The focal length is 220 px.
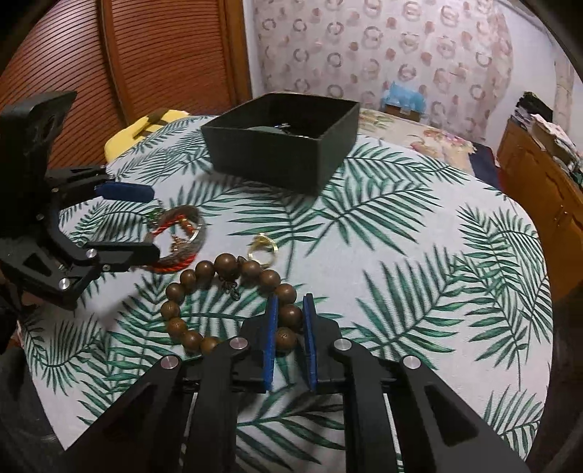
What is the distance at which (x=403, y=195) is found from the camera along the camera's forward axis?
188 mm

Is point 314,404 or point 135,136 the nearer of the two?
point 314,404

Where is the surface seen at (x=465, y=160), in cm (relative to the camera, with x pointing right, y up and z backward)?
(84.7, 41.2, -77.8)

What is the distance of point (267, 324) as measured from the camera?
0.306 ft

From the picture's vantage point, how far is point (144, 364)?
0.109 meters

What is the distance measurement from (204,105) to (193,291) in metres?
1.226

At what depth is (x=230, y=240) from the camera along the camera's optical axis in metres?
0.169

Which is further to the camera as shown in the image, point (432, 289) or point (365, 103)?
point (365, 103)

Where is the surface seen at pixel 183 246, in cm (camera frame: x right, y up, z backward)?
(-7.8, -0.1, -15.1)

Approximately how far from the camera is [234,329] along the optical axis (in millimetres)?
126

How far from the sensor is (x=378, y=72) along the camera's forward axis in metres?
1.355

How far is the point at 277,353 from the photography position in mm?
116

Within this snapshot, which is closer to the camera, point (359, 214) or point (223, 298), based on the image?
point (223, 298)

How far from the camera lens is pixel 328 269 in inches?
5.80

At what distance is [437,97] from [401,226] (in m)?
1.976

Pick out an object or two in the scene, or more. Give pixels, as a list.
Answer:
- brown wooden bead bracelet (204, 269)
- gold ring (264, 249)

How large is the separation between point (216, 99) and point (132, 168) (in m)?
1.055

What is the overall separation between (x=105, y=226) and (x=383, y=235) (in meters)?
0.290
